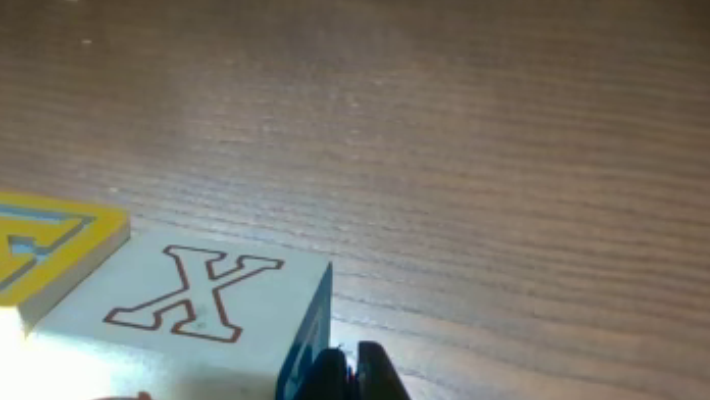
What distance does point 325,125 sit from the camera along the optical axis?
0.246 metres

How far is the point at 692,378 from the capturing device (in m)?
0.246

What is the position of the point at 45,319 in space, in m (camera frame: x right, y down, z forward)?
(-0.038, 0.015, 0.081)

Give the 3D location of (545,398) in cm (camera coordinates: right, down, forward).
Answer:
(7.0, 7.3, 25.0)

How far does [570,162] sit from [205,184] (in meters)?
0.135

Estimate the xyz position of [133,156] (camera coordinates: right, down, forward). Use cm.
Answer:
(-8.5, -1.7, 25.1)

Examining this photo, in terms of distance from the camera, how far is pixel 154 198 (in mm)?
252

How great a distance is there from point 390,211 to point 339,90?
4.8 centimetres

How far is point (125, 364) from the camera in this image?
7.7cm

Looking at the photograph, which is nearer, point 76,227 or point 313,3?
point 76,227

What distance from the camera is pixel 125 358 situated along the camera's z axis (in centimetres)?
7.7

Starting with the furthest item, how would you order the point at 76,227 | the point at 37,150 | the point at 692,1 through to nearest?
the point at 37,150 → the point at 692,1 → the point at 76,227

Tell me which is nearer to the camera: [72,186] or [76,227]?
[76,227]

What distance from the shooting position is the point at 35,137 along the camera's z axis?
253 millimetres

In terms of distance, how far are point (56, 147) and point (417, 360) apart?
16.1cm

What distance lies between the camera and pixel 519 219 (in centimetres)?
24.4

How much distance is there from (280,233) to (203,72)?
0.222ft

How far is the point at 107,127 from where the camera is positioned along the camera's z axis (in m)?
0.251

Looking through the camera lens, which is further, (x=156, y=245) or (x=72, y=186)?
(x=72, y=186)

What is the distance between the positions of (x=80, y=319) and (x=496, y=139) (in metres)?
0.186

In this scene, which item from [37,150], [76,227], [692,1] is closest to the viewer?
[76,227]

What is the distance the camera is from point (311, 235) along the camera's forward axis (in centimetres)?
25.0

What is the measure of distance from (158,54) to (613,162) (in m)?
0.173
